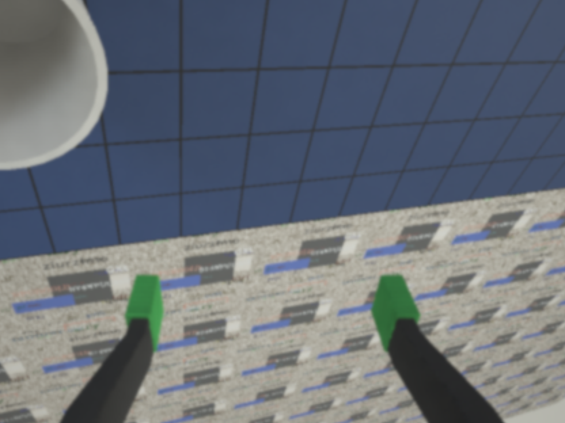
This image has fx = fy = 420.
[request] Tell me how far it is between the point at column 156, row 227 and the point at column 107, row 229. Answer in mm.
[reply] 32 mm
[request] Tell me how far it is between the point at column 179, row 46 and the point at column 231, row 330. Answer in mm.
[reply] 1591 mm
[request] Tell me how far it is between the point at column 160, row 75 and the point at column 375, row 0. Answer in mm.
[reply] 119 mm
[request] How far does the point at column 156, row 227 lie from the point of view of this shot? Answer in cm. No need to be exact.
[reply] 29 cm
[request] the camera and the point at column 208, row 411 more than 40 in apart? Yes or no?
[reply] yes
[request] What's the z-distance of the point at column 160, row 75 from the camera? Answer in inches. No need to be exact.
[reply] 8 in
